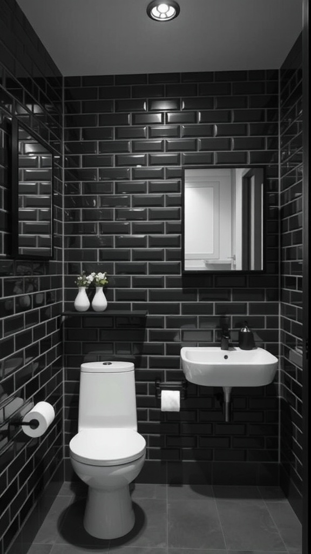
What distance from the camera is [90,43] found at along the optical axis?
231cm

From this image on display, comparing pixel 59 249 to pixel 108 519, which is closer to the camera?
pixel 108 519

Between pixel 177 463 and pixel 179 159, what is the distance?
2029mm

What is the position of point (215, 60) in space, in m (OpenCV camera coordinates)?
(0.38, -1.37, 2.52)

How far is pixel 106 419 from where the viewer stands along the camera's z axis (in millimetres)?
2443

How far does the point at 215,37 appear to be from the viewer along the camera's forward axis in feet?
7.43

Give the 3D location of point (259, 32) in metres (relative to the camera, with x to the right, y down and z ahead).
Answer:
(0.58, -1.36, 2.23)

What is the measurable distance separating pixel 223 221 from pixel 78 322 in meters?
1.19

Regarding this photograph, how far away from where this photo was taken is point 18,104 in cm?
191

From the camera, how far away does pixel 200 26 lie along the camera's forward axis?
2.15 meters

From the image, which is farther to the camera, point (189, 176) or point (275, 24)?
point (189, 176)

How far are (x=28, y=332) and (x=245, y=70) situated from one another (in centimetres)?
216

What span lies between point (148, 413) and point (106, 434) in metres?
0.43

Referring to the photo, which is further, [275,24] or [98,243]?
[98,243]

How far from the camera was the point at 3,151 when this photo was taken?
1751 mm

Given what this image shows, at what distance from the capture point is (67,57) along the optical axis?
8.09ft

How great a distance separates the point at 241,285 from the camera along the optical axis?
2.67 metres

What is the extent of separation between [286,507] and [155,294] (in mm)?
1523

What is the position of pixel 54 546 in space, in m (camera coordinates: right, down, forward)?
(-0.52, 1.38, 2.04)

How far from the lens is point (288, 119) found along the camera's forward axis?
2453mm

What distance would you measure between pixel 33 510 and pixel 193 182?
2.13 metres
